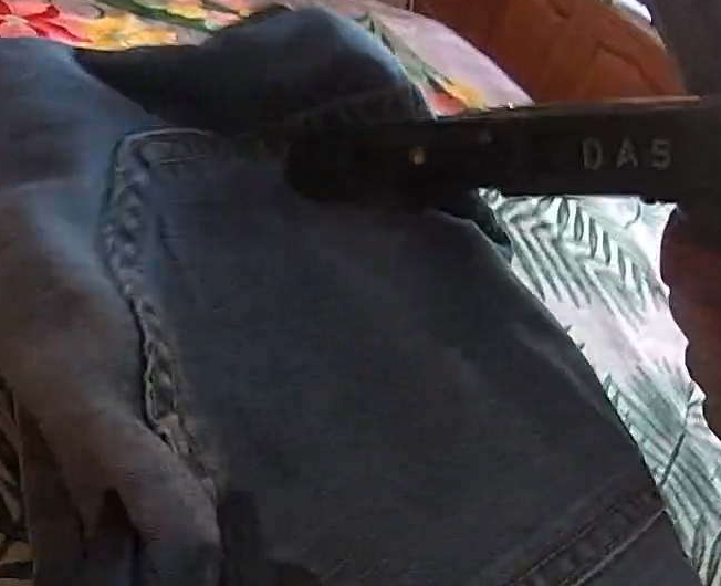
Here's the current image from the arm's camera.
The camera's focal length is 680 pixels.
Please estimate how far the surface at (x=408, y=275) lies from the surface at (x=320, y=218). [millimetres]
29mm
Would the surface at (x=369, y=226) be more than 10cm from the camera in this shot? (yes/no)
yes
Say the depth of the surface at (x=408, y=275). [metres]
0.191m
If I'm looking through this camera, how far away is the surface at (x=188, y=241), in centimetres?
16.6cm
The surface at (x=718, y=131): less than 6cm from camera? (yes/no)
no
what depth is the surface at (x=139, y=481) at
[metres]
0.101m
